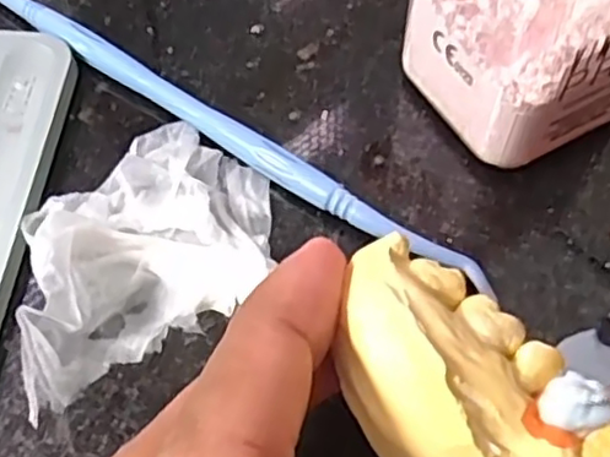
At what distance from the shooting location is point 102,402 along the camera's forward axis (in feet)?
0.452

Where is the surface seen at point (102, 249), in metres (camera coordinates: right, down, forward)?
(-0.041, 0.004, 0.148)

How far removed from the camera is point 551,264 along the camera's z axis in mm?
152

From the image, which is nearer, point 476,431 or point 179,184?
point 476,431

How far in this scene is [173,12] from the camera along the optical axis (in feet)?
0.624

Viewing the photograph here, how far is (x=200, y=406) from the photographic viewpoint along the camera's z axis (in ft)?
0.284

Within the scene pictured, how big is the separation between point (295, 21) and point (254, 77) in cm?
2.1

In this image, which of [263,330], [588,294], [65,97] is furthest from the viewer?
[65,97]

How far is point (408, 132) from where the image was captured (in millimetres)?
169

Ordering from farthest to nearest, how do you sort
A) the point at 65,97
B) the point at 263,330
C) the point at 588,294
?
the point at 65,97
the point at 588,294
the point at 263,330

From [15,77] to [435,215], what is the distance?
0.101m

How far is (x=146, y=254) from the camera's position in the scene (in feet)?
0.495

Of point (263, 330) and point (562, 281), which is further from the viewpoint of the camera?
point (562, 281)

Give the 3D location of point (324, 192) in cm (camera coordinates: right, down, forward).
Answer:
(0.4, -0.7, 15.6)

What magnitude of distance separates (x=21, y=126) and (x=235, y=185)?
50mm

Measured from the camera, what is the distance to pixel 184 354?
142 millimetres

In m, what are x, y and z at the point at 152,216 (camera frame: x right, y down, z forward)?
(-0.032, -0.003, 0.155)

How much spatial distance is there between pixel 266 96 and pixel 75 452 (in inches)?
3.53

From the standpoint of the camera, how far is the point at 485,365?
101 millimetres

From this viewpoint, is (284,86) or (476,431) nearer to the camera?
(476,431)

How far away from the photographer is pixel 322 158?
0.165 m

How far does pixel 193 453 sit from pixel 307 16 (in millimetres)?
134
